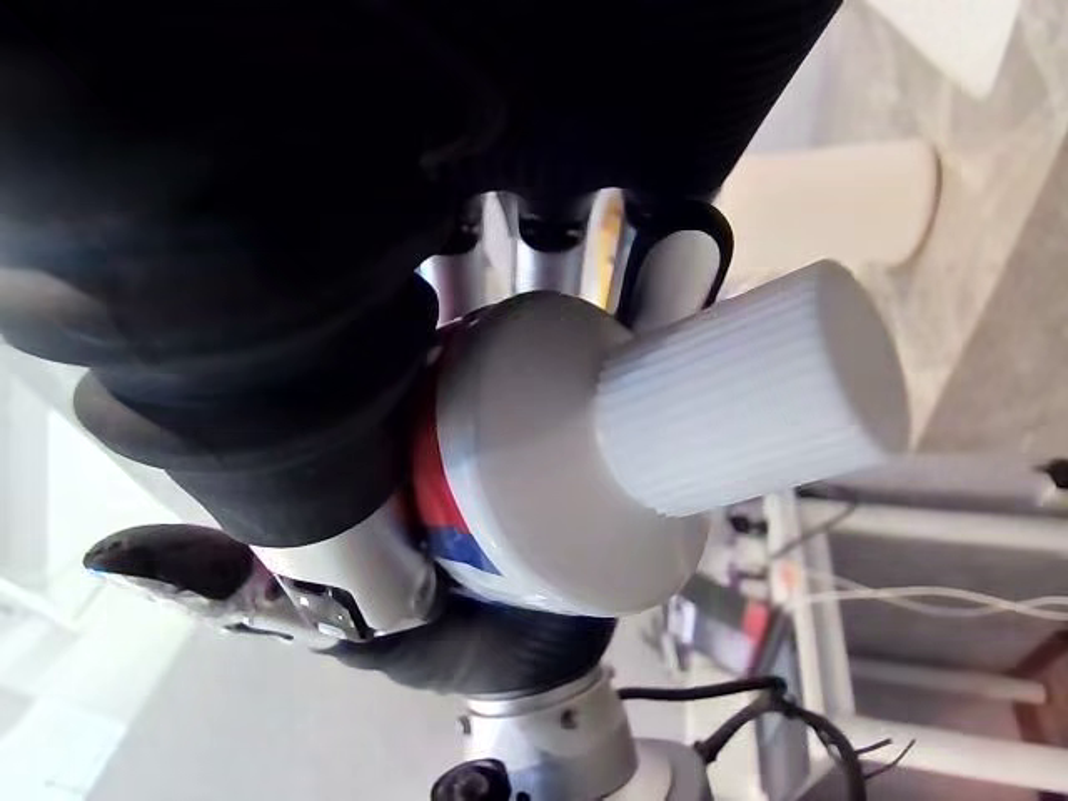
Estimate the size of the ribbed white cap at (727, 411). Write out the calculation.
True span ~ 4.2 cm
Edges: (606, 461), (892, 344)
Span in the image = sqrt((892 - 606)**2 + (461 - 344)**2) = 309 px
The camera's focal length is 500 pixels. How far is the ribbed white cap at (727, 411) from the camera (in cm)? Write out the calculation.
Depth = focal length * true span / span in the image = 500 * 4.2 / 309 = 6.8 cm
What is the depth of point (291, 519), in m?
0.075
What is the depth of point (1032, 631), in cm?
110.6
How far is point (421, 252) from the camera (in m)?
0.061
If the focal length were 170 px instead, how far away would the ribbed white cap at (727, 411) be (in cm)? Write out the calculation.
Depth = focal length * true span / span in the image = 170 * 4.2 / 309 = 2.3 cm
